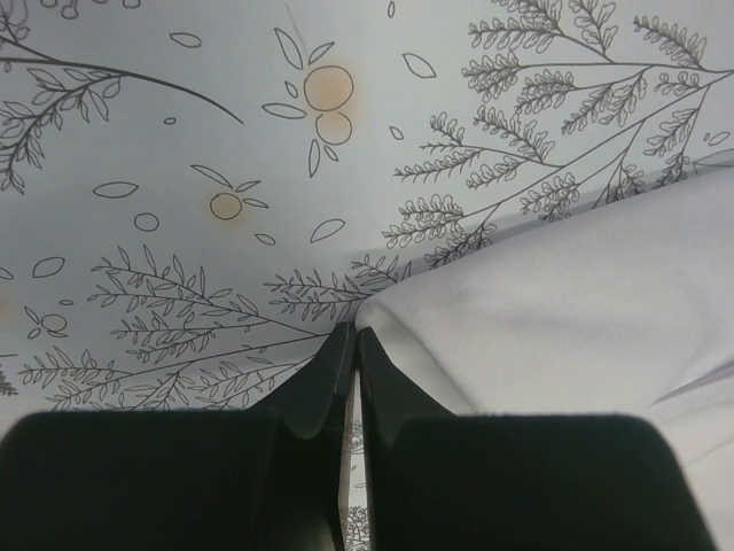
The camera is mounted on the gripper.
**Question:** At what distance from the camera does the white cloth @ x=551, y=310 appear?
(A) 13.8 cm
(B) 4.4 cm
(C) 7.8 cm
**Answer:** A

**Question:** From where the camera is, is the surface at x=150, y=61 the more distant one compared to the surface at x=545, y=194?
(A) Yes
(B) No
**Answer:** B

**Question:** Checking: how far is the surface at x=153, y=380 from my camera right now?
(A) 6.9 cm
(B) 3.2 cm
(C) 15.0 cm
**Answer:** C

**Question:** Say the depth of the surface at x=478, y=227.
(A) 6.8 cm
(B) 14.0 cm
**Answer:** B

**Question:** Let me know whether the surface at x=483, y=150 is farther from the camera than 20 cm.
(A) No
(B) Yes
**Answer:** A

